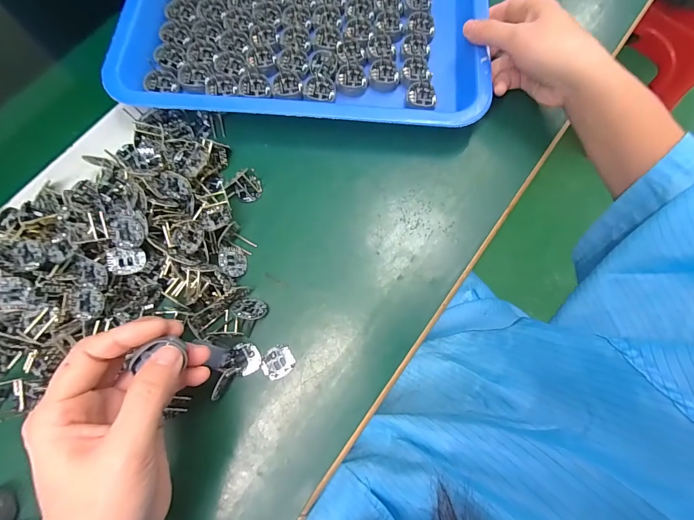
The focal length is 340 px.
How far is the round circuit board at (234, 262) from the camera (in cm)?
27.3
